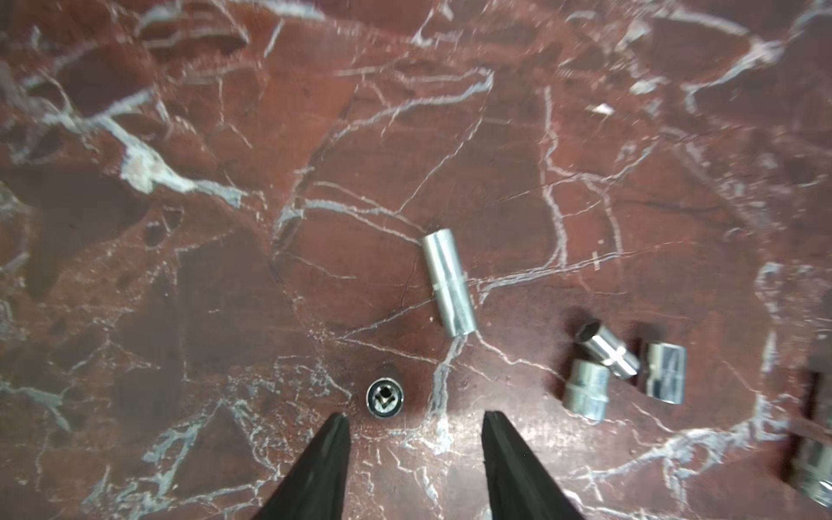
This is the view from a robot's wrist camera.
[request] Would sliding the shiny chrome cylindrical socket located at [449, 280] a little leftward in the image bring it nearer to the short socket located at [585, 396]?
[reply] no
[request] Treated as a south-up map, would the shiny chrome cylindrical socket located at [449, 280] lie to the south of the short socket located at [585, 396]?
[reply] yes
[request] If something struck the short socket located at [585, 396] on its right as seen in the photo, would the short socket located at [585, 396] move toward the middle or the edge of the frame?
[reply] the middle
